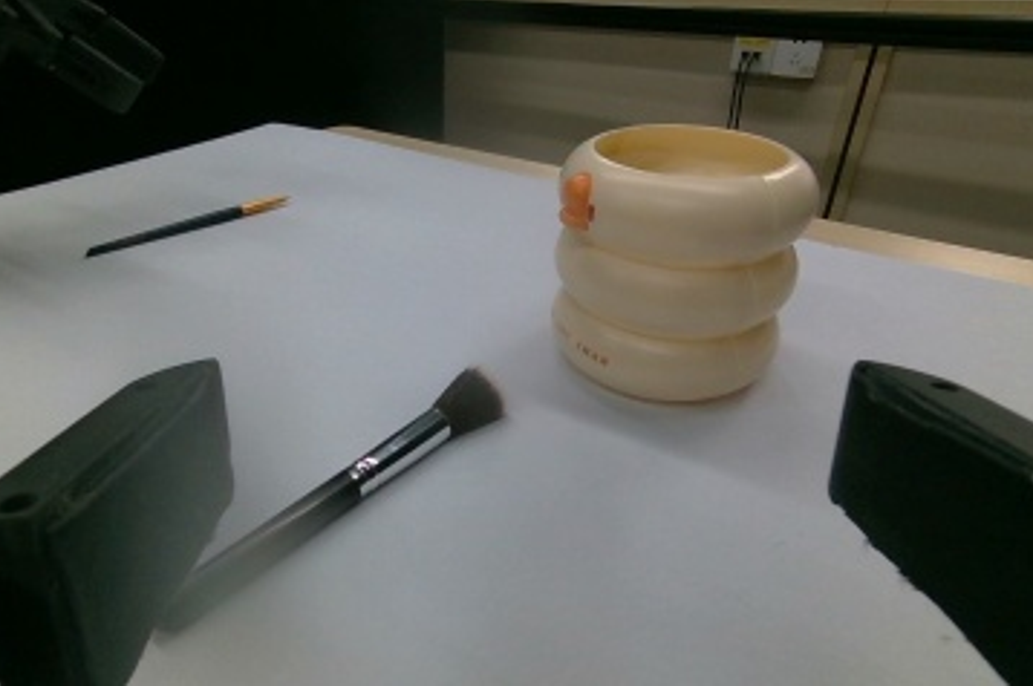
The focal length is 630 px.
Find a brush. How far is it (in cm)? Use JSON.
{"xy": [466, 407], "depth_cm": 25.6}
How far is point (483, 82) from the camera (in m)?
1.75
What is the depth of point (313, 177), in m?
0.55
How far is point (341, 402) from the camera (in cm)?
27.7
